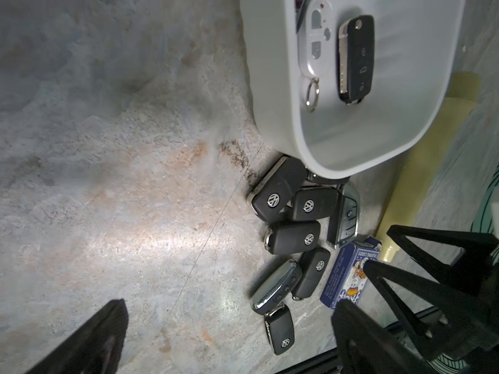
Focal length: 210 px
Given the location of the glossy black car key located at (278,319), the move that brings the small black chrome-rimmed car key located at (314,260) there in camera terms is 4 centimeters left, 7 centimeters down and 0 centimeters forward.
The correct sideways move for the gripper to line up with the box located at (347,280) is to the right.
